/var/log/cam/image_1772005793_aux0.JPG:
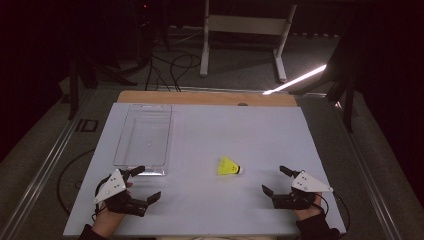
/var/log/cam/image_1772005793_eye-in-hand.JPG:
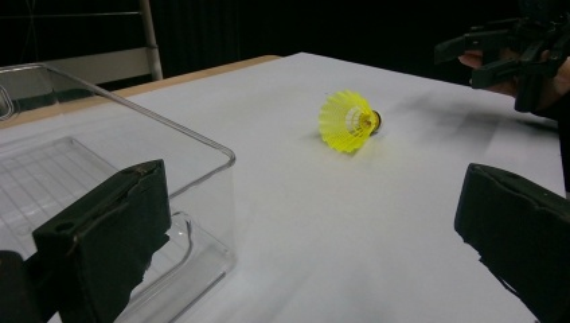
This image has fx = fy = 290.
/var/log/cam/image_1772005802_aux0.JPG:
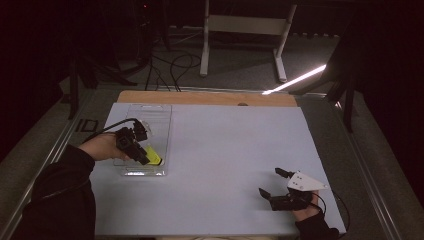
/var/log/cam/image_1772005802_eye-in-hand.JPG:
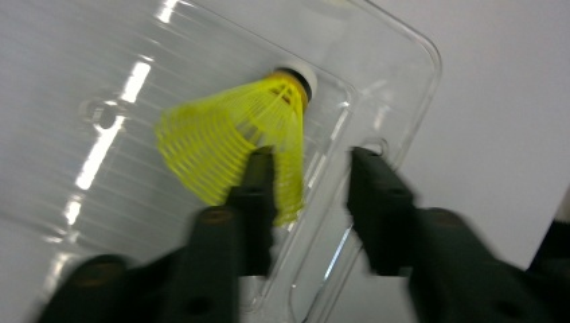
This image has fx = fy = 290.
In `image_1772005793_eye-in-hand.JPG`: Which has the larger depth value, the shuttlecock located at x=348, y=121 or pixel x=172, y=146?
The shuttlecock located at x=348, y=121.
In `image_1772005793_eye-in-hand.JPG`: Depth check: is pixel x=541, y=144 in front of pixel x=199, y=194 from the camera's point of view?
Nope.
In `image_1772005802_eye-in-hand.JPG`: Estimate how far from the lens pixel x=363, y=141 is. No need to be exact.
~19 centimeters.
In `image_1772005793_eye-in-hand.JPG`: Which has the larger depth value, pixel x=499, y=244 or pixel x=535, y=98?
Pixel x=535, y=98.
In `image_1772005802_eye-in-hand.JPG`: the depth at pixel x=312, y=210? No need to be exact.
~19 centimeters.
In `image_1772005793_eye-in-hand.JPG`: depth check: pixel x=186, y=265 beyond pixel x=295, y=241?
Nope.
